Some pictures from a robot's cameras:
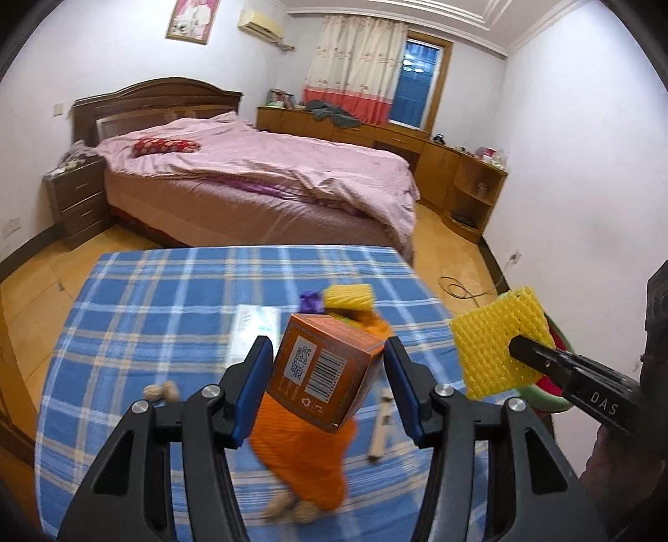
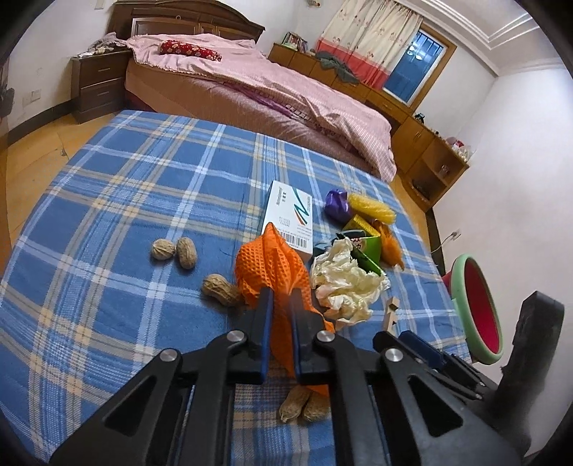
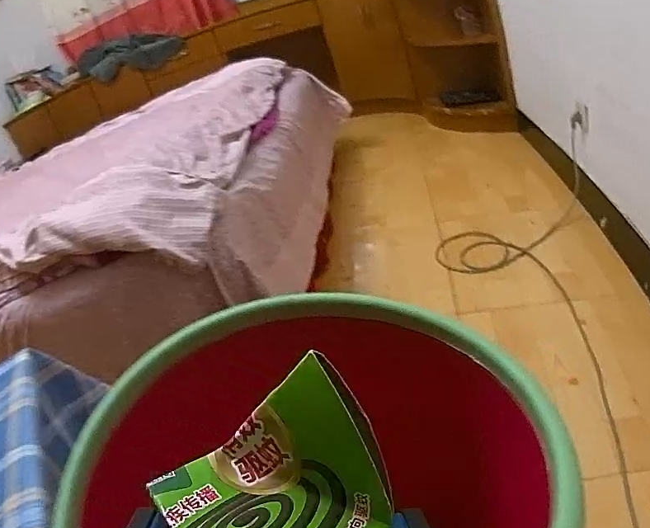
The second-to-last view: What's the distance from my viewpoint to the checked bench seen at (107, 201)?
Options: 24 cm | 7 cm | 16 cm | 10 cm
16 cm
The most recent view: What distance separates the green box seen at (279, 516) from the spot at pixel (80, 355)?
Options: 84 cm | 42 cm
84 cm
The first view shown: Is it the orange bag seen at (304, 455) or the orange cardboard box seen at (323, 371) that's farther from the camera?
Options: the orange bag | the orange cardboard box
the orange bag
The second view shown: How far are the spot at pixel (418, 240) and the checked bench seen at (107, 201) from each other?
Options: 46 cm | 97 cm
46 cm
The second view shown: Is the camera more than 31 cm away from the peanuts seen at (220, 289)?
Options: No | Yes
No
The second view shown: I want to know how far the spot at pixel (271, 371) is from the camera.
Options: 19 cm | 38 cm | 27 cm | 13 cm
13 cm
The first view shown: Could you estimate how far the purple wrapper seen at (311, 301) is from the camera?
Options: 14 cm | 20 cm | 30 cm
30 cm
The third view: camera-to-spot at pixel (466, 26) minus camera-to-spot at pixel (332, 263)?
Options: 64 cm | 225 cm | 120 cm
64 cm
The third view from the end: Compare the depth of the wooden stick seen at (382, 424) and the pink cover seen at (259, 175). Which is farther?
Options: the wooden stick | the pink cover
the pink cover
